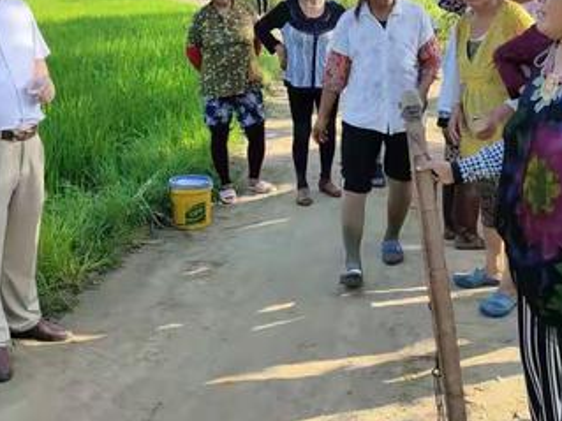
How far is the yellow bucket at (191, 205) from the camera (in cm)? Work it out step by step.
Endpoints: (190, 174), (190, 229)
Real size: about 35.8 cm
Size in the image = 229 - 174 = 55 px
Focal length: about 750 px
Depth = focal length * real size / size in the image = 750 * 35.8 / 55 = 488.2 cm
